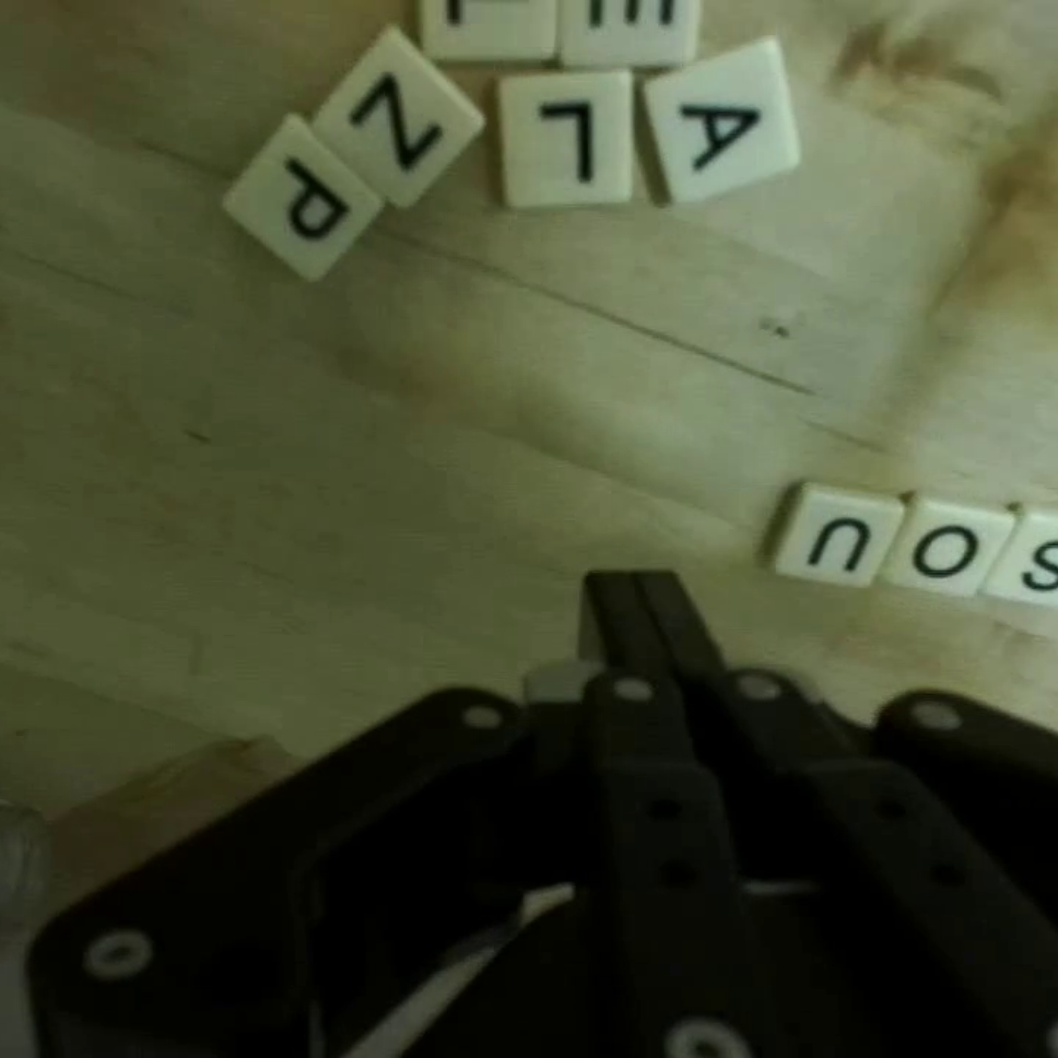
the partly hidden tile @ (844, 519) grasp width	0.020 meters
